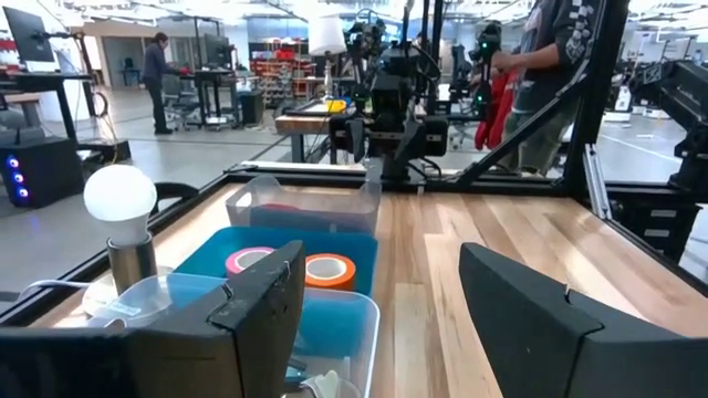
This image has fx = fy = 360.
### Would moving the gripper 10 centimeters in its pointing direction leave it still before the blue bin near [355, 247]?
Yes.

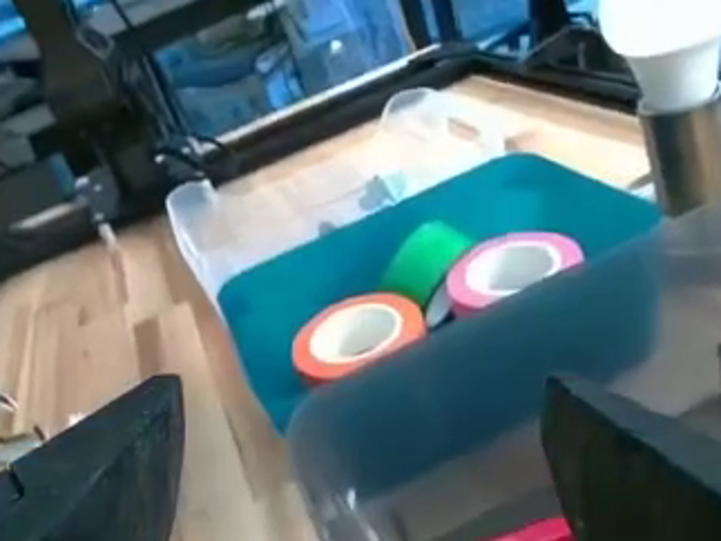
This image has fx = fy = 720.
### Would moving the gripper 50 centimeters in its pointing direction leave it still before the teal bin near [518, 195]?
No.

